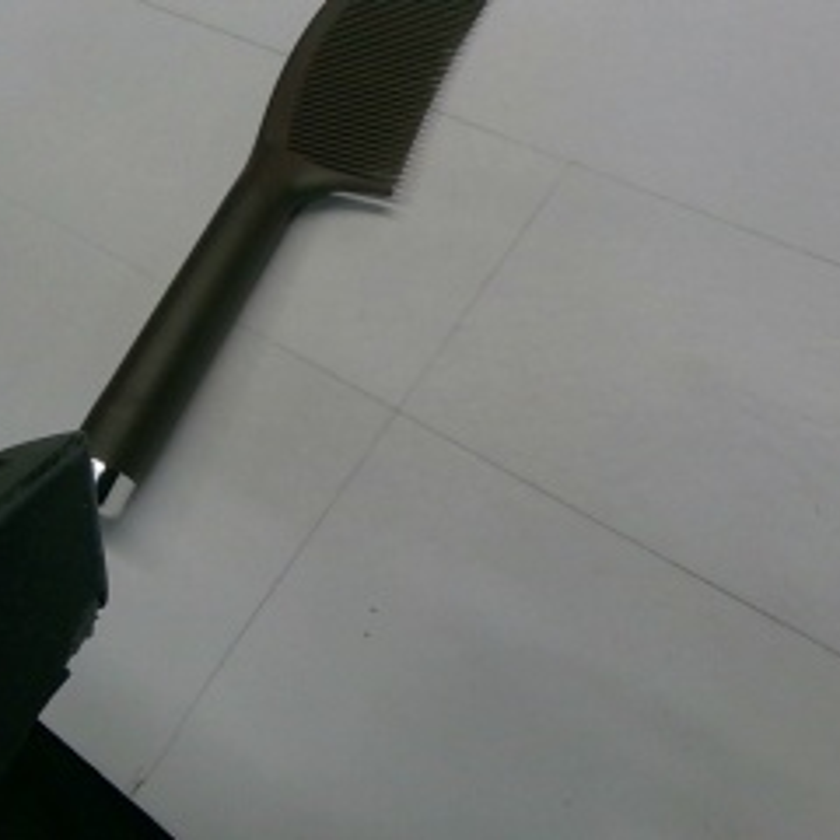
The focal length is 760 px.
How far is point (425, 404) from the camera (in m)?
0.198
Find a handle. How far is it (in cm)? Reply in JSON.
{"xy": [131, 421], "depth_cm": 18.7}
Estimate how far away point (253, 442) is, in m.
0.200
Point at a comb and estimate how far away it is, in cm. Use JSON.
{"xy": [372, 57], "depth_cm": 24.5}
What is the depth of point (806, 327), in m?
0.191
